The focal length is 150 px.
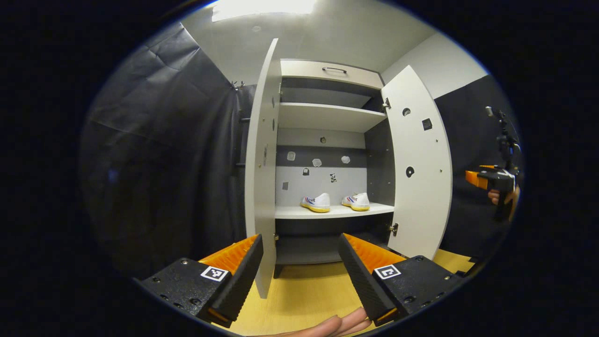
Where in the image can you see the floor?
(304, 290)

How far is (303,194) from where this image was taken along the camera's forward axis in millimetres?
714

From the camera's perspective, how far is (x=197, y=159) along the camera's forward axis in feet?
2.168

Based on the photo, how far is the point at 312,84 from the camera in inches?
21.58

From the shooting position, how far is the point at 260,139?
245 millimetres

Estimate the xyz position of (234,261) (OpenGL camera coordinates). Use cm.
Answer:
(-5.0, -7.8, -8.8)

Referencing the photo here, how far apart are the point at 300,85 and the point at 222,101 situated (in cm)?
65.9

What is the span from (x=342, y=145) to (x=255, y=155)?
0.611 metres

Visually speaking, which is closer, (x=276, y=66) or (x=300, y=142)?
(x=276, y=66)

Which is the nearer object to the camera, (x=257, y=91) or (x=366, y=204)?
(x=257, y=91)

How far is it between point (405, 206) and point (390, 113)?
1.347ft

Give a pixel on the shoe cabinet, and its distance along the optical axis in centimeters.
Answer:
(328, 75), 50.2 centimeters

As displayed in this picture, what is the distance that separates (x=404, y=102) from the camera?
38.8cm

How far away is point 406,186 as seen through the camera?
413 mm

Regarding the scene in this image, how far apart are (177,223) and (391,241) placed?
34.49 inches

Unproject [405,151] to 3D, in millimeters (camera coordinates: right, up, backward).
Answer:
(372, 80, -420)

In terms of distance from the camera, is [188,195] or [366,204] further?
[188,195]

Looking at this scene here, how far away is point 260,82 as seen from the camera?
229 millimetres

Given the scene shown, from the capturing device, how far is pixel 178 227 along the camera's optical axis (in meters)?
0.452
